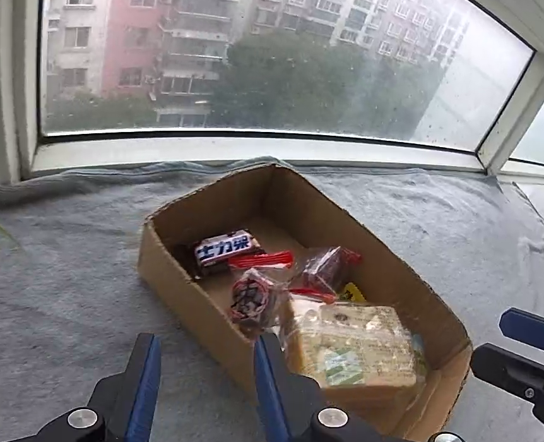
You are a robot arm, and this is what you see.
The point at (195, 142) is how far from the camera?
43.5 cm
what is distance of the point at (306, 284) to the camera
32.0 cm
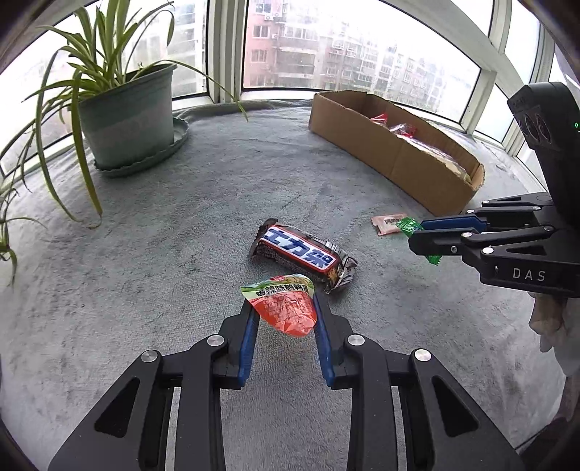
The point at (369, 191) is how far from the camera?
23.5 cm
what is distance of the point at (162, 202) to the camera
19.4 cm
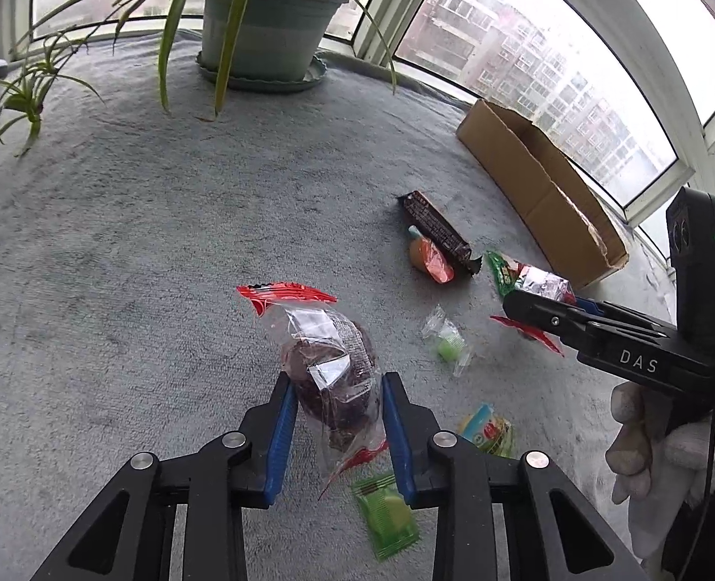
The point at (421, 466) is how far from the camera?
6.9 cm
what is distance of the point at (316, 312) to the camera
11.6 cm
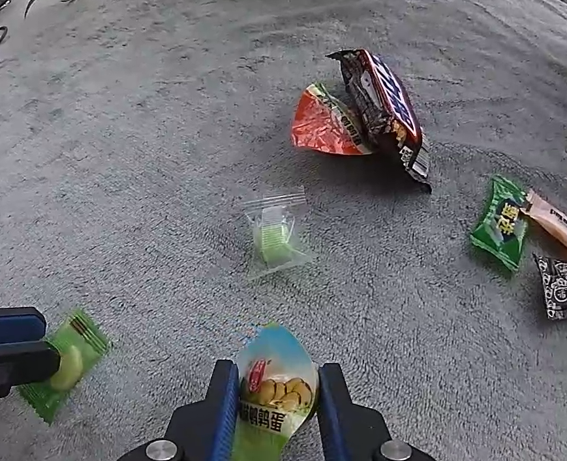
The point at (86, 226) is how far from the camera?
17.4 cm
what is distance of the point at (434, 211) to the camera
16.4 cm
